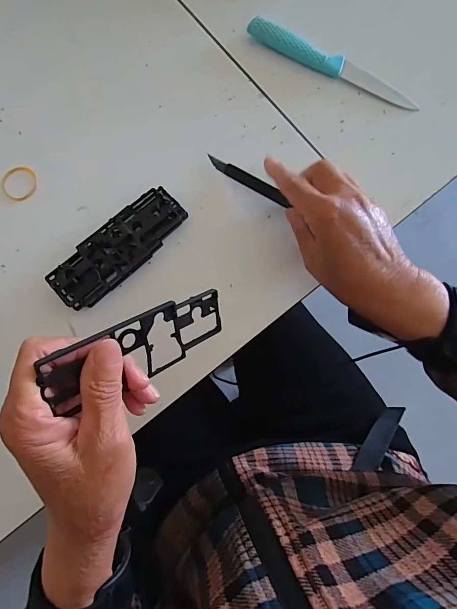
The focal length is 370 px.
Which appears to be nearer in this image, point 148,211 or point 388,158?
point 148,211

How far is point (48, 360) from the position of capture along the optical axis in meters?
0.185

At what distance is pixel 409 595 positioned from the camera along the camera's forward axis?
0.671 feet

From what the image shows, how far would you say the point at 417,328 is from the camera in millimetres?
266

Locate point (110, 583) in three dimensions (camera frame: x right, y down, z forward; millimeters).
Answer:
(-69, 165, 216)

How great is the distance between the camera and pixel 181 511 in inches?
14.69

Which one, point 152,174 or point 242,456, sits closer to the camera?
point 152,174

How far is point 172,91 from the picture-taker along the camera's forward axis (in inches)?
14.20

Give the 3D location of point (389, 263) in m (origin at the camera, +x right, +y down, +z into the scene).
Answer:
(0.117, -0.030, 0.265)

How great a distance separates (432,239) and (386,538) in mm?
1179

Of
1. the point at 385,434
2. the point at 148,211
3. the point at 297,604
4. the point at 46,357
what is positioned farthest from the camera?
the point at 385,434

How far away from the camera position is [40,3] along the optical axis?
375 millimetres

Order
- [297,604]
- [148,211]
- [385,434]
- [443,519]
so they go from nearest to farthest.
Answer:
1. [297,604]
2. [443,519]
3. [148,211]
4. [385,434]

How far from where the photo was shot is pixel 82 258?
309 millimetres

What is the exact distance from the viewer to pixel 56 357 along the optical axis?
0.188 meters

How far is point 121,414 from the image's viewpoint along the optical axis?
0.646 feet

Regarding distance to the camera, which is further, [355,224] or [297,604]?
[355,224]

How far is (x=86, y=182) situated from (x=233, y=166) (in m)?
0.137

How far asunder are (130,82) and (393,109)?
0.260 metres

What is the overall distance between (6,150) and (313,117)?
296 millimetres

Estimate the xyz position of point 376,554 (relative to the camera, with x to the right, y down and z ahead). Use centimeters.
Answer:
(9.7, 16.4, 24.0)

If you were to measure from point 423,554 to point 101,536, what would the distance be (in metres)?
0.199

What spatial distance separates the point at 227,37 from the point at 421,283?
31.2 centimetres
